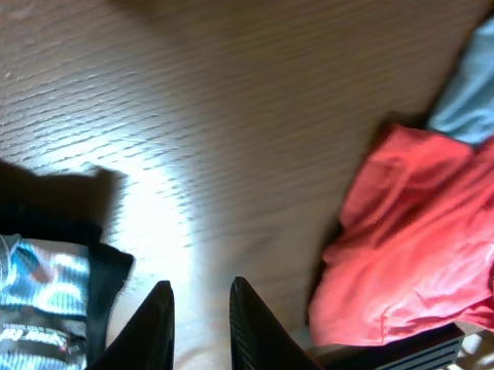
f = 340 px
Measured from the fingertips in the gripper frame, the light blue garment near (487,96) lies 0.163 m right, 0.038 m up and 0.121 m forward.
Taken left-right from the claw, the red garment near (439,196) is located 0.149 m right.
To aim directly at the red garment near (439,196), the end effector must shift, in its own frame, down.
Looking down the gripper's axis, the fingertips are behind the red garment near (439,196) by 0.114 m.
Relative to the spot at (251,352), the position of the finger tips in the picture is higher.
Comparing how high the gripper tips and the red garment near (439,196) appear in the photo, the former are lower.
